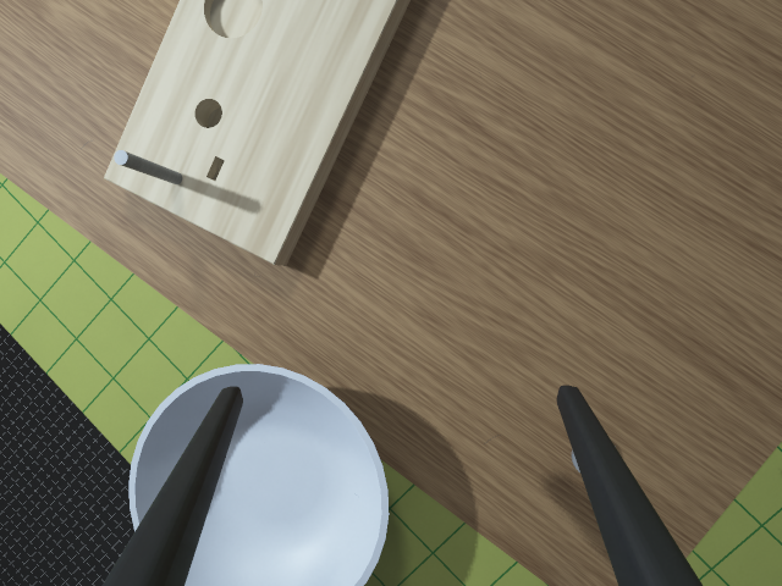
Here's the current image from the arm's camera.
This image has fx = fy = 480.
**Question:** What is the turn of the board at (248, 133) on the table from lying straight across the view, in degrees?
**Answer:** 64

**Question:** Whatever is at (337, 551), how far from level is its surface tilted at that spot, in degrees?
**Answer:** 45

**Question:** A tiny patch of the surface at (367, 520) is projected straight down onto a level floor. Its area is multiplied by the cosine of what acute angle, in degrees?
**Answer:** 53

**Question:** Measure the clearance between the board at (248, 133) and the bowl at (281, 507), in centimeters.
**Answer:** 4.5

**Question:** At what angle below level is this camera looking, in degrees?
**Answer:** 82

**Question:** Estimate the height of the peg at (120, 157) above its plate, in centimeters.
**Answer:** 3.8

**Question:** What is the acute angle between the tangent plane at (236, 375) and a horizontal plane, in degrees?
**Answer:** 62

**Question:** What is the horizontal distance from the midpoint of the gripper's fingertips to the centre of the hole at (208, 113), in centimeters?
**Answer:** 14.6

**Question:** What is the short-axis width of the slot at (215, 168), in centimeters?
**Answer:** 0.5

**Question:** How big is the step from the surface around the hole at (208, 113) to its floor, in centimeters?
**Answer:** 1.2

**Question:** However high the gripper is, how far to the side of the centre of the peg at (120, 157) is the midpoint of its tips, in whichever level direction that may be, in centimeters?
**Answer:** 13.8

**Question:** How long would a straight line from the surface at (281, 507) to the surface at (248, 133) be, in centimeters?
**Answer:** 17.6

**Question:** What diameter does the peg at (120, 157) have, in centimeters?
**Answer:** 0.6

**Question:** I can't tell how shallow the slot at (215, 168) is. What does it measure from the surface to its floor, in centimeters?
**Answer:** 0.6

